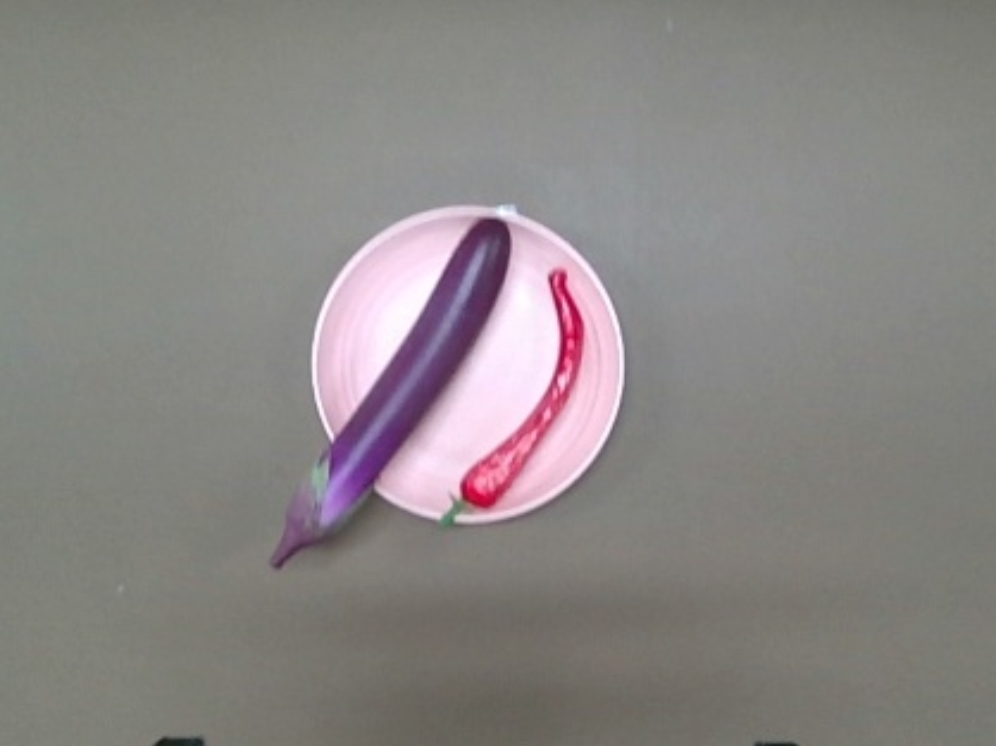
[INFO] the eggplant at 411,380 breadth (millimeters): 36
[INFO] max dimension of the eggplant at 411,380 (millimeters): 239
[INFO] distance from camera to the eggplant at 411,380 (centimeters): 56.4
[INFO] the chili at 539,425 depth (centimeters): 59.1
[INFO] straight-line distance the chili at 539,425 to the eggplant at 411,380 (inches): 3.4
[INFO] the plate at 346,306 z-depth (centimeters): 58.8
